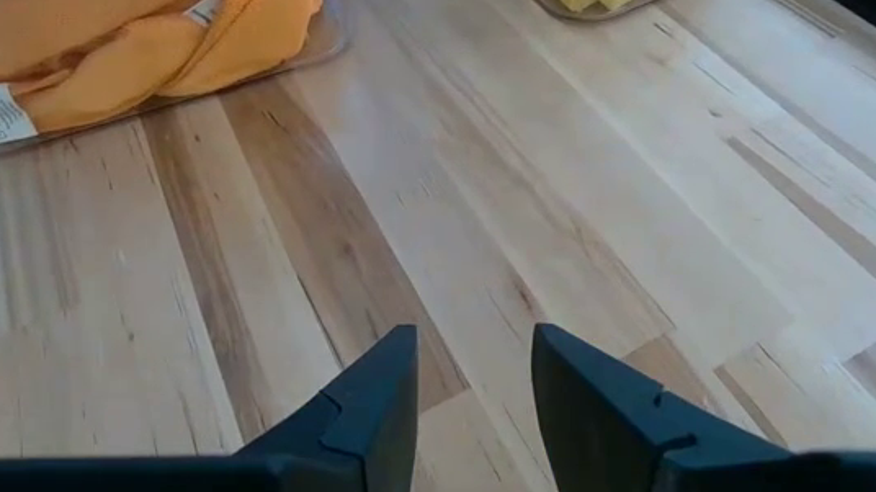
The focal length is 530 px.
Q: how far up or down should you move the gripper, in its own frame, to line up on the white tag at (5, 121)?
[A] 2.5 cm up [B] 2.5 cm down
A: [A] 2.5 cm up
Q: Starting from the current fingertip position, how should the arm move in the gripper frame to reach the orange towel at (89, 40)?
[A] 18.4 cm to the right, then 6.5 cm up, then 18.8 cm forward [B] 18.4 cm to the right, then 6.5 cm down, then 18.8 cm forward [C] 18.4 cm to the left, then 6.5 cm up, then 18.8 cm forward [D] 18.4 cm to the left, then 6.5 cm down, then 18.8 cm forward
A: [C] 18.4 cm to the left, then 6.5 cm up, then 18.8 cm forward
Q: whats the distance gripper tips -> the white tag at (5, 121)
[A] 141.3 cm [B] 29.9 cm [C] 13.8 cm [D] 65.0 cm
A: [B] 29.9 cm
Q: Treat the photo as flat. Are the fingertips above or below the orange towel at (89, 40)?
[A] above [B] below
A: [B] below
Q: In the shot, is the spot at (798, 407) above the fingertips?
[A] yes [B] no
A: [B] no
